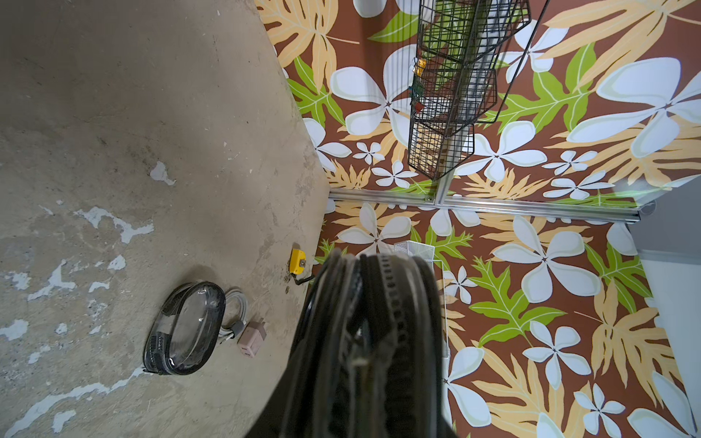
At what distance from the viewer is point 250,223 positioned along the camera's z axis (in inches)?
17.75

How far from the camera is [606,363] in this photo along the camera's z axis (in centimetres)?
60.5

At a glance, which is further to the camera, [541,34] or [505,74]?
[505,74]

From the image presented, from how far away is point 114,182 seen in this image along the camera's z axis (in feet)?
0.782

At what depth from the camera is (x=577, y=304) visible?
66.9 cm

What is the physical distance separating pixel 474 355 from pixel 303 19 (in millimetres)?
827

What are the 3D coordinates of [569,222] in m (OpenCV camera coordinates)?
(0.698, 0.016, 0.774)

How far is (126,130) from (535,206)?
3.237ft

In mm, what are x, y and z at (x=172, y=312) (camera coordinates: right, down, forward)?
(-204, 105, 285)

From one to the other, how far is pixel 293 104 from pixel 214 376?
0.522 meters

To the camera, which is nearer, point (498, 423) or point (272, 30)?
point (272, 30)

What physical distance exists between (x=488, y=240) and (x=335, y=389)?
2.821ft

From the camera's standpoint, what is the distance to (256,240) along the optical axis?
1.545 feet

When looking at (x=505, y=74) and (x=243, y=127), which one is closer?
(x=243, y=127)

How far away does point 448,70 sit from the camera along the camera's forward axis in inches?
17.49

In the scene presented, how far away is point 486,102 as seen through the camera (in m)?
0.492

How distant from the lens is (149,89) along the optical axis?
0.858ft

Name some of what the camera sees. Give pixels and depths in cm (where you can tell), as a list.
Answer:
- cable (235,308)
- pink plug (252,338): 44.8 cm
